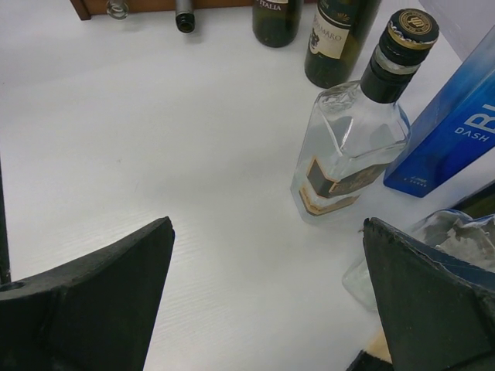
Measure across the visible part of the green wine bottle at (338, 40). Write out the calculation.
True span ~ 6.8 cm
Edges: (311, 33), (361, 47)
Span in the image = sqrt((361 - 311)**2 + (47 - 33)**2) = 52 px
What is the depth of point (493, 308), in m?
0.06
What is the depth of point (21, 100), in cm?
46.5
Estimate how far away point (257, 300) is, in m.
0.39
